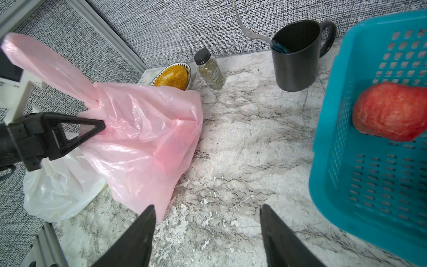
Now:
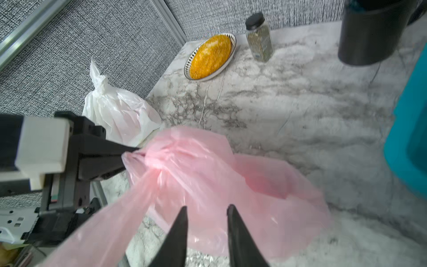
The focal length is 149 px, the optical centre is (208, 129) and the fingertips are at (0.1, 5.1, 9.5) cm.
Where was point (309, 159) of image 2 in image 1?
[265, 185]
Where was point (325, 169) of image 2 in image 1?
[278, 193]
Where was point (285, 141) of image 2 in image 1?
[244, 168]
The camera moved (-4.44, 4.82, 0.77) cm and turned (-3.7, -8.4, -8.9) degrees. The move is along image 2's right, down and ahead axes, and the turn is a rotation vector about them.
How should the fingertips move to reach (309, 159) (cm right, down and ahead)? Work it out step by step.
In image 1: (265, 185)
Lens distortion: small, but non-square pixels can throw off triangulation
Estimated depth ≈ 25.8 cm
Right of the camera ≈ 17.5 cm
Down from the camera ≈ 4.9 cm
From the fingertips = (right, down, depth) − fingertips = (17.5, 4.9, 25.8) − (0.1, 5.1, 9.5) = (17.4, -0.2, 16.3) cm
Would the fingertips close on that exact spot? no
